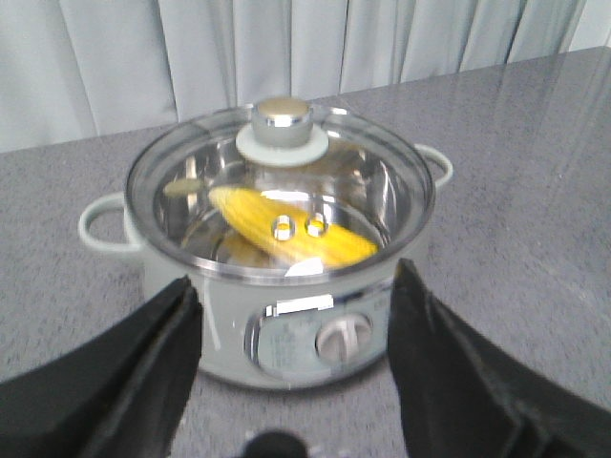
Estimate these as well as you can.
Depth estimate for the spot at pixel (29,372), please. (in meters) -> 0.072
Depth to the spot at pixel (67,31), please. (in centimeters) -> 58.4
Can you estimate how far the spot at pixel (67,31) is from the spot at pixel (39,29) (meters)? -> 0.030
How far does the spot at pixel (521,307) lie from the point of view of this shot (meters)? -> 0.442
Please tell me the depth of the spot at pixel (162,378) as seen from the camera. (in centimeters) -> 8.9
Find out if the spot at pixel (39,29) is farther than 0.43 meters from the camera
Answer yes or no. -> Yes.
